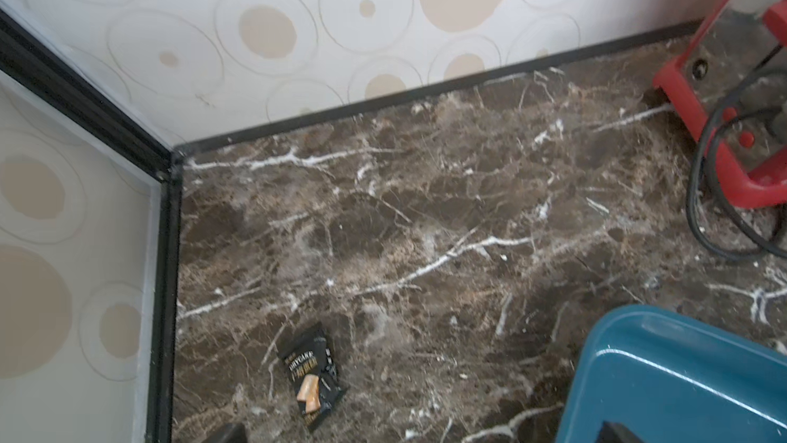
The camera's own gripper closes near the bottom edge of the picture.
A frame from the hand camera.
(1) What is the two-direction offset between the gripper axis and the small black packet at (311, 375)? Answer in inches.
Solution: left: 4.1 inches, down: 6.5 inches
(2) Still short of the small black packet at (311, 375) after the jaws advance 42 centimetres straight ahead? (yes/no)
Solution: no
